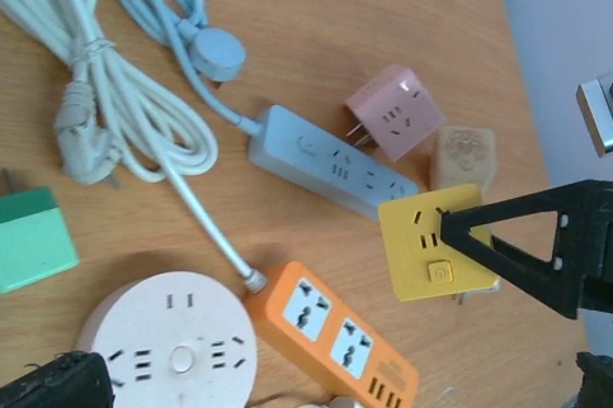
### To push the pink cube adapter away from the gripper, which side of it should your hand go on, right or left, as seen from the camera?
left

### Which is nearer to bumping into the bottom border of the picture: the orange power strip at <333, 342> or the pink cube adapter?
the orange power strip

### In image coordinates where y increases downward, which object has the bigger y value: the orange power strip at <333, 342> or the pink cube adapter?
the orange power strip

### Which direction, right or left, in the camera's frame, would you tell someone to slide the pink cube adapter so it sits level with the gripper side to side?
left

